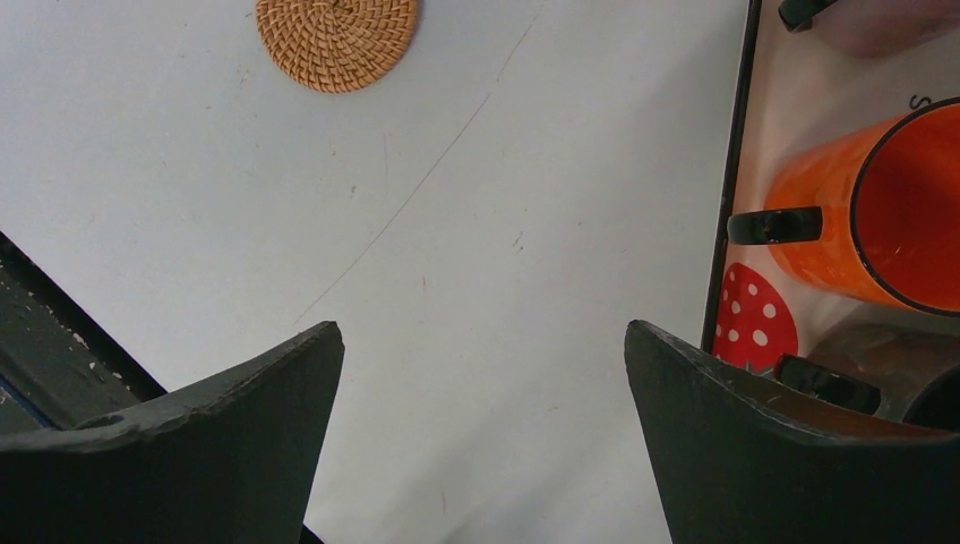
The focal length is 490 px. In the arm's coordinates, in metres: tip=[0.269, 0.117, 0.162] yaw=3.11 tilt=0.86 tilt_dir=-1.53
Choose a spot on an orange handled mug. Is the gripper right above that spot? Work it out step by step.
Orange handled mug: at (841, 180)
Where the gripper would land: (502, 296)
Gap right in the image ≈ 0.145 m
Gap up in the image ≈ 0.055 m
Image right, in the arm's axes = (cos(yaw), sin(yaw)) = (cos(3.11), sin(3.11)) = (-1.000, 0.032)
Image up, in the arm's axes = (-sin(yaw), cos(yaw)) = (-0.032, -1.000)
Move = gap right × image right + gap up × image up = 0.145 × (-1.000, 0.032) + 0.055 × (-0.032, -1.000) = (-0.147, -0.050) m
New position = tip + move = (0.269, 0.117) + (-0.147, -0.050) = (0.122, 0.067) m
Distance to move = √((-0.147)² + (-0.050)²) = 0.155 m
Lined up (within 0.02 m)? 0.155 ≥ 0.02, so no
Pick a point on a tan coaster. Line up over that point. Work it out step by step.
Tan coaster: at (334, 40)
Where the gripper would land: (502, 296)
Gap right in the image ≈ -0.101 m
Gap up in the image ≈ 0.154 m
Image right, in the arm's axes = (cos(yaw), sin(yaw)) = (cos(3.11), sin(3.11)) = (-1.000, 0.032)
Image up, in the arm's axes = (-sin(yaw), cos(yaw)) = (-0.032, -1.000)
Move = gap right × image right + gap up × image up = -0.101 × (-1.000, 0.032) + 0.154 × (-0.032, -1.000) = (0.096, -0.157) m
New position = tip + move = (0.269, 0.117) + (0.096, -0.157) = (0.365, -0.040) m
Distance to move = √(0.096² + (-0.157)²) = 0.184 m
Lined up before the move (within 0.02 m)? 0.184 ≥ 0.02, so no
